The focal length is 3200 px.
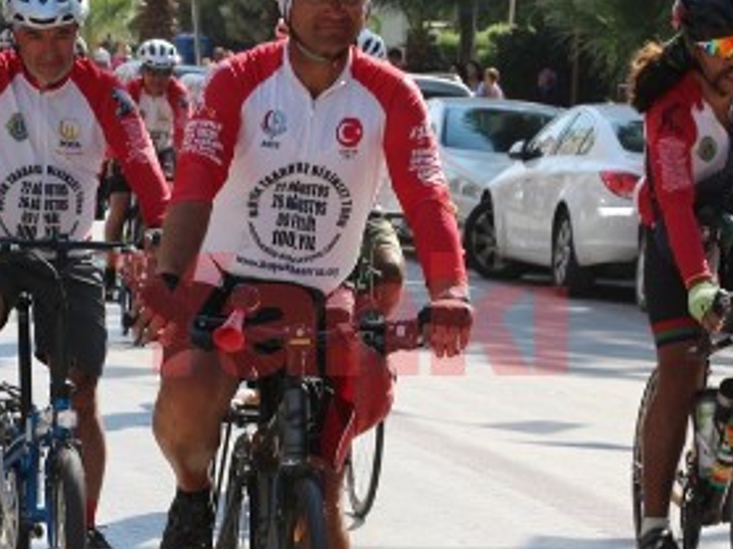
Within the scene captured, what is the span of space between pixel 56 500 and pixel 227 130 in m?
1.81

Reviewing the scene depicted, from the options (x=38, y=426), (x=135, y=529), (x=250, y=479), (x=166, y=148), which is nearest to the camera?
(x=250, y=479)

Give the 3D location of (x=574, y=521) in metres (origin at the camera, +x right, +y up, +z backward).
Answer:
(0.76, -0.91, -11.77)

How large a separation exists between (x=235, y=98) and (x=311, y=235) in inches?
14.9

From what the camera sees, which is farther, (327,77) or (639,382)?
(639,382)

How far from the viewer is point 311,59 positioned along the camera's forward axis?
747 centimetres

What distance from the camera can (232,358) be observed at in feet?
23.9

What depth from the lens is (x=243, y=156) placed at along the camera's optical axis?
7.56 meters

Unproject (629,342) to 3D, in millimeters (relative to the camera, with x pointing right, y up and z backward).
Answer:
(1671, -434, -20351)

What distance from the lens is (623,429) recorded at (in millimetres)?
15100

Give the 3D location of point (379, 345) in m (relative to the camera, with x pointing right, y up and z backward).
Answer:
(0.03, -0.16, -7.02)

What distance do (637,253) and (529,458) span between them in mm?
9592

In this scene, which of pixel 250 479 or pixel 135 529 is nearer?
pixel 250 479

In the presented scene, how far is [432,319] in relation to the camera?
691cm

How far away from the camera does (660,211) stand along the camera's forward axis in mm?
9635

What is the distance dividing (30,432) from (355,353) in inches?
87.3

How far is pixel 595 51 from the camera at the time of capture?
3681cm

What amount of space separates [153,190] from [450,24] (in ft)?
174

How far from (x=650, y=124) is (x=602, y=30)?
86.2 feet

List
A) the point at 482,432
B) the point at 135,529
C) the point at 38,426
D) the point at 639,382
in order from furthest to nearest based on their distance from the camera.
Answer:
1. the point at 639,382
2. the point at 482,432
3. the point at 135,529
4. the point at 38,426

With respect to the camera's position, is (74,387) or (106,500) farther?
(106,500)

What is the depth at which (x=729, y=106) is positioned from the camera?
9.77m

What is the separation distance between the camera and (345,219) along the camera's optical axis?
7.59 meters
